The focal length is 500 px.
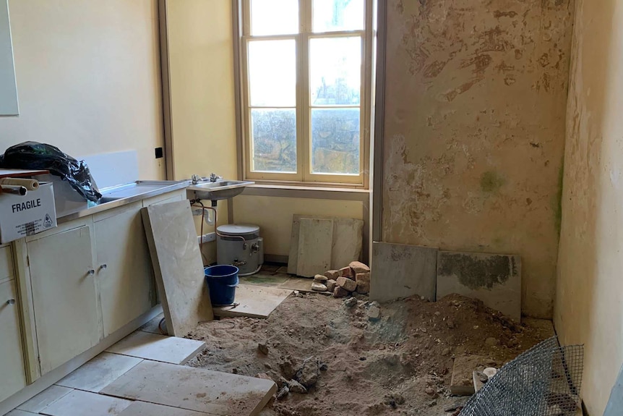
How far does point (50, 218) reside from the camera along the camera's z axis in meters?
2.43

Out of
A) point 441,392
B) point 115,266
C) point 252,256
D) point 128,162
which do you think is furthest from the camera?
point 252,256

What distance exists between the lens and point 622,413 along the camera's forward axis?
150 centimetres

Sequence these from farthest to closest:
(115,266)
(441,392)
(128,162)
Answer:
(128,162) > (115,266) > (441,392)

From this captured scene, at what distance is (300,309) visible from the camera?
12.1 ft

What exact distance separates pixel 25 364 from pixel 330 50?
11.4 feet

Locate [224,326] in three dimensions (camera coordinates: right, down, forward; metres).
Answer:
(-0.61, 0.83, 3.49)

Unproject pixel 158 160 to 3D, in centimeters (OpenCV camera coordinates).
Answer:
(-127, -40, 414)

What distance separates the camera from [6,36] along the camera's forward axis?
2613 mm

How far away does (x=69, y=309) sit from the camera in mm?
2719

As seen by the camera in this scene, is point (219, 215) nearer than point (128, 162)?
No

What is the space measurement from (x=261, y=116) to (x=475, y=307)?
276cm

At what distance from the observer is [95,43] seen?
3.40 m

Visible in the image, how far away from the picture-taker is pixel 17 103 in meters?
2.74

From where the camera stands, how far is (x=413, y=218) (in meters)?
3.51

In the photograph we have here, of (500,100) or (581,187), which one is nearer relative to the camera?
(581,187)

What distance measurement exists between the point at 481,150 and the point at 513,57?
61 cm

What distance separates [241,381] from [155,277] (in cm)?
107

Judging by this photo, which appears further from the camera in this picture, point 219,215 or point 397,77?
point 219,215

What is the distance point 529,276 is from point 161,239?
2.48 m

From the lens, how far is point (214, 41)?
15.0 feet

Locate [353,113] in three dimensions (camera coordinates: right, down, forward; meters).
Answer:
(0.38, -0.88, 4.62)

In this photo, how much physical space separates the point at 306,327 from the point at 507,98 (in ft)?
6.56
